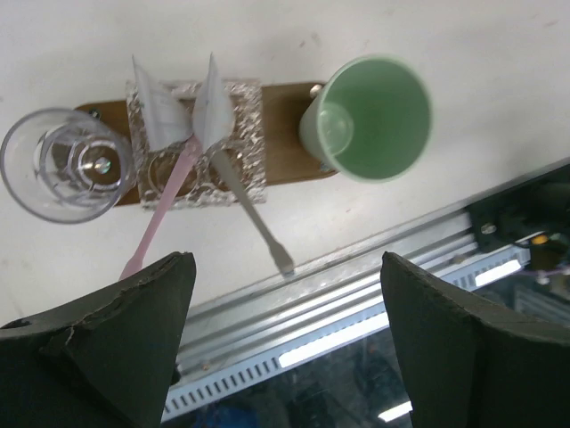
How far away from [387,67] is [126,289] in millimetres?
227

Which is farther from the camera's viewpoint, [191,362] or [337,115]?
[191,362]

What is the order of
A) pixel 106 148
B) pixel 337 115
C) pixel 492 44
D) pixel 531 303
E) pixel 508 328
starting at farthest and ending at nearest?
pixel 531 303 > pixel 492 44 > pixel 337 115 > pixel 106 148 > pixel 508 328

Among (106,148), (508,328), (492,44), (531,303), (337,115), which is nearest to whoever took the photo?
(508,328)

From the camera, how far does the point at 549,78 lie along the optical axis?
0.427 metres

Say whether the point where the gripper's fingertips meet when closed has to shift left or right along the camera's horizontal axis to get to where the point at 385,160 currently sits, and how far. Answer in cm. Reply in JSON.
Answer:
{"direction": "right", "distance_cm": 8.1}

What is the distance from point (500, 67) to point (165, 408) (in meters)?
0.582

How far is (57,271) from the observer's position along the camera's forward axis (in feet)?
1.222

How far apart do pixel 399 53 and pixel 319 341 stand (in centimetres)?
35.7

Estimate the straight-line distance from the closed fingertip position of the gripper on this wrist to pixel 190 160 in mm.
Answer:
158

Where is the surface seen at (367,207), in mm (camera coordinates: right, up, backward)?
(98, 12, -418)

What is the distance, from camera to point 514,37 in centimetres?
40.9

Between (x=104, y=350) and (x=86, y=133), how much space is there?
0.289 m

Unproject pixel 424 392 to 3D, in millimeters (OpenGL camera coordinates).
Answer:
(41, -51, -101)

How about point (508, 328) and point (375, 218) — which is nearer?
point (508, 328)

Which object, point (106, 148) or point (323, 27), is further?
point (323, 27)

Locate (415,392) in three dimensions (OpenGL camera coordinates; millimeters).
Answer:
(41, -55, -108)

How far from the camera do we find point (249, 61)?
365 millimetres

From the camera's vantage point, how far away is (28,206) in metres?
0.250

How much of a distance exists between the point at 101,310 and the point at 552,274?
0.577 metres

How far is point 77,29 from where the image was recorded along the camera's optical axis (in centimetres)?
33.4

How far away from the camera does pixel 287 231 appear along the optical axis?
0.407m

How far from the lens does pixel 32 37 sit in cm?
32.9

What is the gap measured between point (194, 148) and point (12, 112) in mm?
212

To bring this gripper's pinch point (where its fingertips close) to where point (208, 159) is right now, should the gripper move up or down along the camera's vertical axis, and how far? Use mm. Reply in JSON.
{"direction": "up", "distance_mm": 64}

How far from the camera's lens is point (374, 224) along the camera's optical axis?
424mm

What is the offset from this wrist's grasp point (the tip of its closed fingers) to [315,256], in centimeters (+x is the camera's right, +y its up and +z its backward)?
(3.6, -2.8, -26.9)
